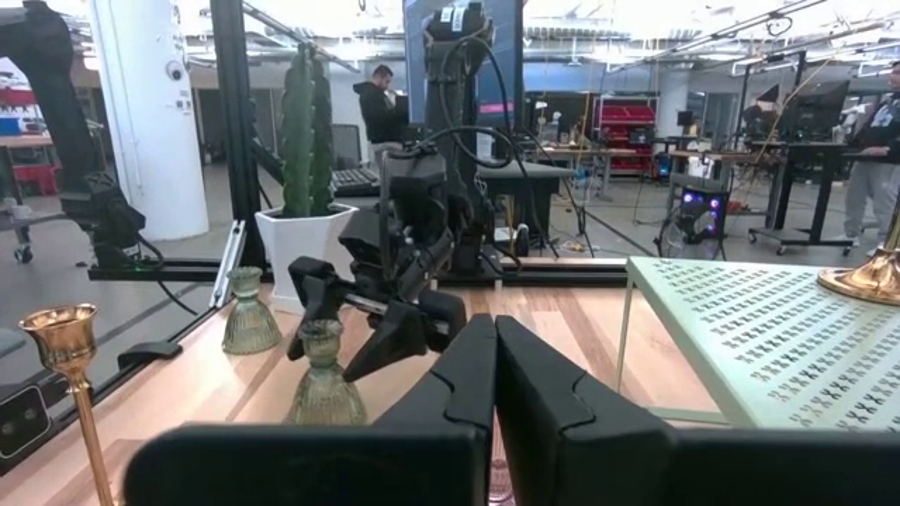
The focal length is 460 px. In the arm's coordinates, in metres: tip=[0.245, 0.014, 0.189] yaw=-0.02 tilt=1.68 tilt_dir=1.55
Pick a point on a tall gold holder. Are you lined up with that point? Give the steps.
Tall gold holder: pixel (58, 328)
Where the gripper would land if lowered straight down: below the image
Gap right in the image ≈ -0.211 m
Gap up in the image ≈ 0.116 m
Image right, in the arm's axes = (cos(yaw), sin(yaw)) = (cos(-0.02), sin(-0.02)) = (1.000, -0.020)
Image up, in the arm's axes = (-sin(yaw), cos(yaw)) = (0.020, 1.000)
Move = gap right * image right + gap up * image up = -0.211 * (1.000, -0.020) + 0.116 * (0.020, 1.000) = (-0.209, 0.120) m
New position = tip + move = (0.245, 0.014) + (-0.209, 0.120) = (0.036, 0.134) m
Distance to move = sqrt((-0.209)^2 + 0.120^2) = 0.241 m
Lined up (within 0.02 m)? 0.241 >= 0.02, so no
